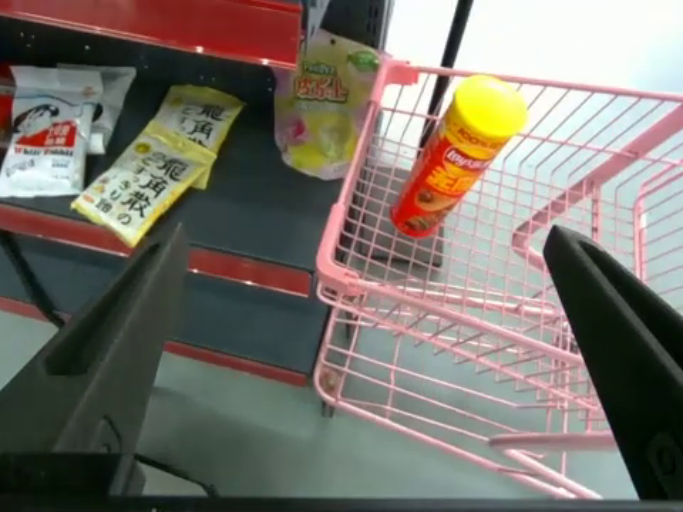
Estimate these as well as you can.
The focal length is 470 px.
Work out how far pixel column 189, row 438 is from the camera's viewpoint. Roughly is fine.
~1.07 m
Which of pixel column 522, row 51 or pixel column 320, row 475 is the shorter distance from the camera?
pixel column 320, row 475
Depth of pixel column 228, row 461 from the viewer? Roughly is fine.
~1.06 m
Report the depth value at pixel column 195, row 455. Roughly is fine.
~1.06 m
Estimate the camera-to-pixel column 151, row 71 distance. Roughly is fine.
~0.81 m
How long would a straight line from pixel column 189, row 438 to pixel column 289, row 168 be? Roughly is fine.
~0.70 m
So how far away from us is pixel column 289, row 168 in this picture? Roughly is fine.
~0.77 m
